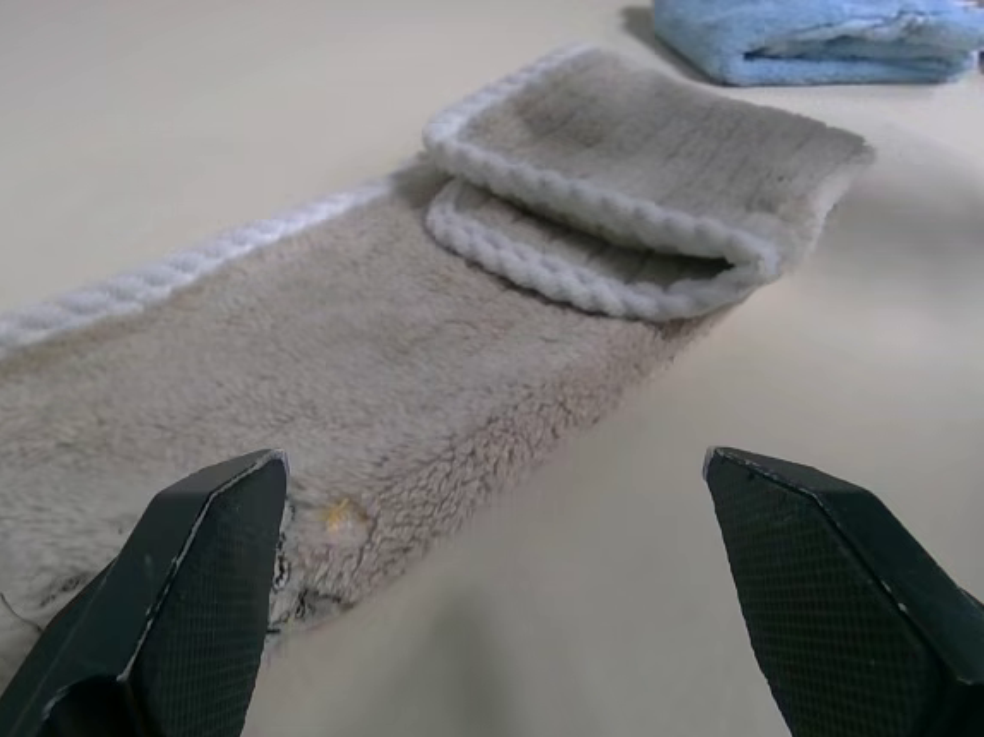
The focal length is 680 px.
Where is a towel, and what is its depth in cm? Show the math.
Location: (628, 192)
Endpoints: (429, 124), (808, 252)
Apparent span = sqrt((808 - 429)^2 + (252 - 124)^2) = 400 px
Actual span ≈ 12.0 cm
Depth = focal length * actual span / apparent span = 680 * 12.0 / 400 = 20.4 cm
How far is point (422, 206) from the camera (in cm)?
22.5
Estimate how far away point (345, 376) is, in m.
0.16
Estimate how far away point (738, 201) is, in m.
0.19
